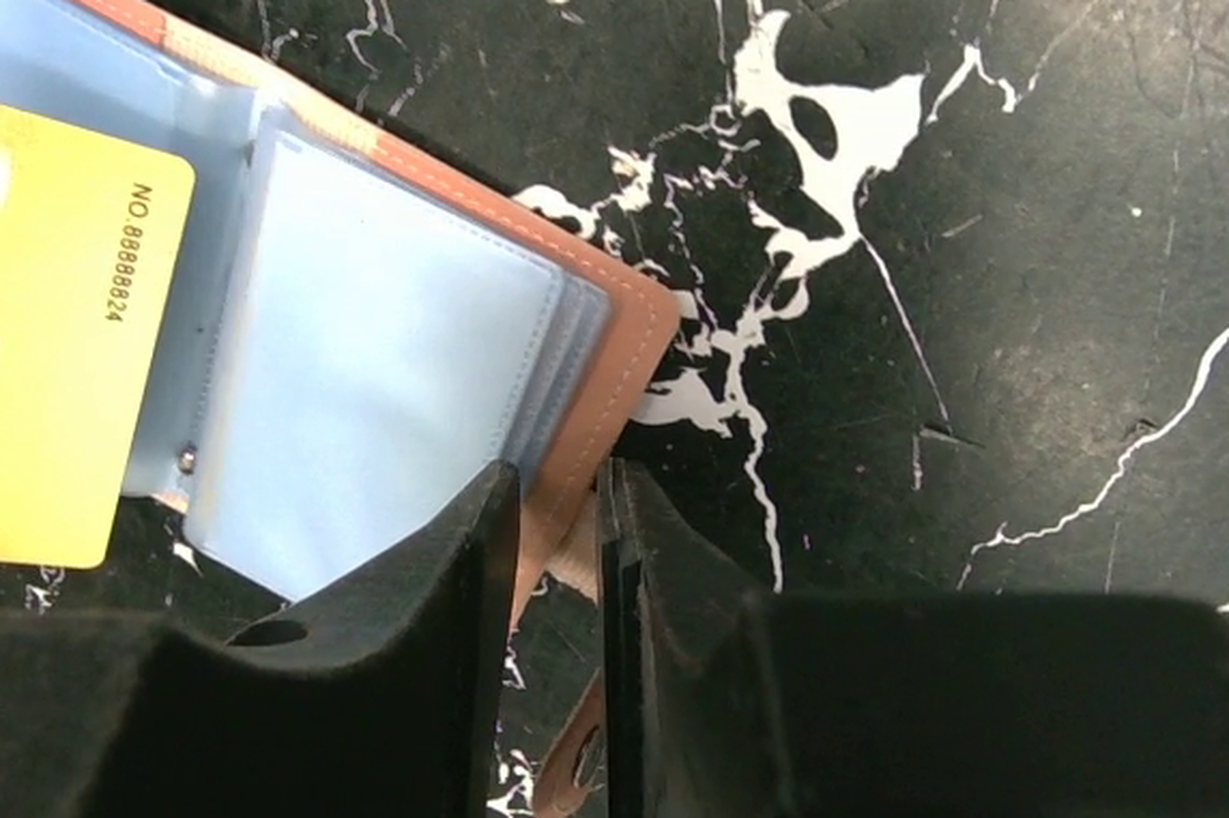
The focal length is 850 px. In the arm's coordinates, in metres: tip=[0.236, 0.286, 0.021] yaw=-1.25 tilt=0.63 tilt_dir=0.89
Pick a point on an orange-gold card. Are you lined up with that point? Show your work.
Orange-gold card: pixel (50, 222)
Spot straight below the gripper: (557, 474)
Gap right in the image ≈ -0.067 m
Gap up in the image ≈ 0.045 m
Image right, in the arm's axes = (cos(yaw), sin(yaw)) = (cos(-1.25), sin(-1.25)) = (0.315, -0.949)
Image up, in the arm's axes = (-sin(yaw), cos(yaw)) = (0.949, 0.315)
Move = gap right × image right + gap up × image up = -0.067 × (0.315, -0.949) + 0.045 × (0.949, 0.315) = (0.022, 0.078) m
Target = tip + move = (0.236, 0.286) + (0.022, 0.078) = (0.258, 0.364) m
Length of the move = √(0.022² + 0.078²) = 0.081 m
Lined up (within 0.02 m)? 0.081 ≥ 0.02, so no
